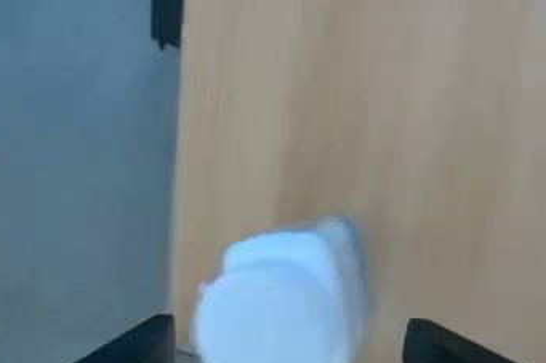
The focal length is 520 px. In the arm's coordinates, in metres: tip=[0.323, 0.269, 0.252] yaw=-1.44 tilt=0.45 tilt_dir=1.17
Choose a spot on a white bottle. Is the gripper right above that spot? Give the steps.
White bottle: at (276, 312)
Going straight down, the gripper lands at: (331, 308)
Offset right in the image ≈ -0.013 m
Offset up in the image ≈ -0.001 m
Image right, in the arm's axes = (cos(yaw), sin(yaw)) = (cos(-1.44), sin(-1.44)) = (0.130, -0.991)
Image up, in the arm's axes = (-sin(yaw), cos(yaw)) = (0.991, 0.130)
Move = offset right × image right + offset up × image up = -0.013 × (0.130, -0.991) + (-0.001) × (0.991, 0.130) = (-0.003, 0.013) m
New position = tip + move = (0.323, 0.269) + (-0.003, 0.013) = (0.320, 0.282) m
Length of the move = √((-0.003)² + 0.013²) = 0.013 m
Lined up (within 0.02 m)? 0.013 < 0.02, so yes
